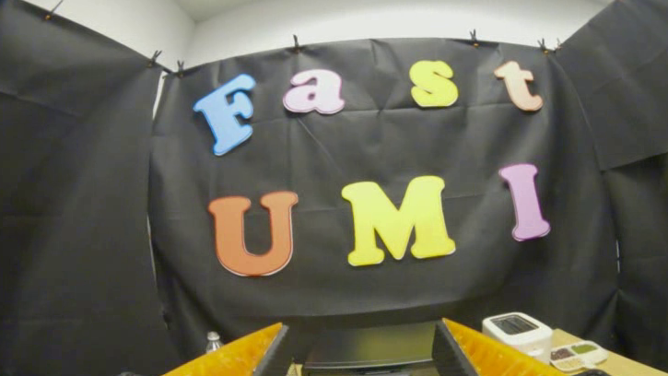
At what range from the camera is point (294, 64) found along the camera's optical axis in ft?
3.627

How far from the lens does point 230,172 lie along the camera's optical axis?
3.213 ft

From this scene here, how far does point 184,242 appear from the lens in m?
0.885

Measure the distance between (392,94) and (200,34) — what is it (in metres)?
1.597

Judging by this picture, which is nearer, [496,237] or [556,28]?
[496,237]

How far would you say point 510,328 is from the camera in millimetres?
522

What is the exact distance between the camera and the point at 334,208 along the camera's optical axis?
92.6 centimetres

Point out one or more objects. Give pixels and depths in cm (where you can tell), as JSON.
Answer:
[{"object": "small white appliance", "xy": [517, 330], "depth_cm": 50.4}, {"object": "small bottle", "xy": [214, 342]}, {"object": "black toaster oven", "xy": [375, 375], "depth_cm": 40.7}]

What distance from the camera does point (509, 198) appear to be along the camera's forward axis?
0.866 metres

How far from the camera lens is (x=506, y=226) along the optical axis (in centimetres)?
84.2

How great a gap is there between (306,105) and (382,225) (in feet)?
1.824

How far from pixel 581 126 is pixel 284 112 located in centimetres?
119.2

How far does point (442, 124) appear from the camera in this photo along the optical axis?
0.986m

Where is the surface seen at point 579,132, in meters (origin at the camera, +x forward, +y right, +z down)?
(0.865, 0.969, -0.287)

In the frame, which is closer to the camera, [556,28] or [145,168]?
[145,168]

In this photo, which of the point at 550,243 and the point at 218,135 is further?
the point at 218,135

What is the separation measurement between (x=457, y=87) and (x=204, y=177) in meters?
1.021

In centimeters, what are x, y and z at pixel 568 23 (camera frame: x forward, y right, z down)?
(119.5, 153.0, -137.1)
